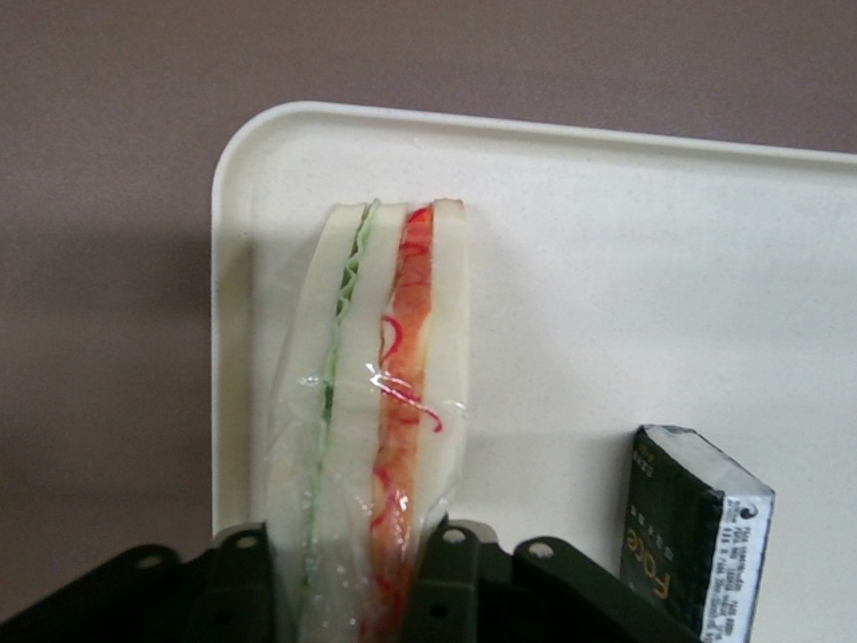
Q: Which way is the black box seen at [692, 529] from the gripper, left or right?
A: right
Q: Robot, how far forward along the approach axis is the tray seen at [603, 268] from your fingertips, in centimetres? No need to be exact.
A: 5
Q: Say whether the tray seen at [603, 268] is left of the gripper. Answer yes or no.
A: no
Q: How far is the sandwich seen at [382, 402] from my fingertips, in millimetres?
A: 48
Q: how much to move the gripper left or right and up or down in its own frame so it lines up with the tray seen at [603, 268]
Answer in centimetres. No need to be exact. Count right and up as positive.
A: [8, 7]
